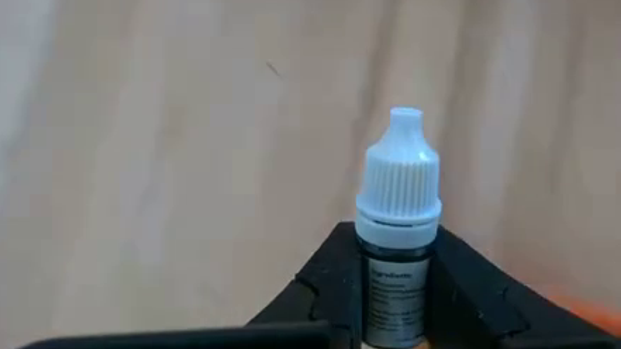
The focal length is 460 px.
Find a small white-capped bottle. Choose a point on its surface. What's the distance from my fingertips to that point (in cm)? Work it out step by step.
Where the fingertips would meet: pixel (391, 239), depth ≈ 11.0 cm
Small white-capped bottle: pixel (399, 204), depth ≈ 8.6 cm
Ahead = object depth − fingertip depth = 8.6 − 11.0 = -2.4 cm
Right of the fingertips ≈ -0.1 cm
Down from the fingertips ≈ -1.1 cm
Straight-line distance = √(ahead² + right² + down²) = √((-2.4)² + (-0.1)² + (-1.1)²) = 2.6 cm
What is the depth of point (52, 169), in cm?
25.2
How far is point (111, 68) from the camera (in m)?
0.259
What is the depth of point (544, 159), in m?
0.269
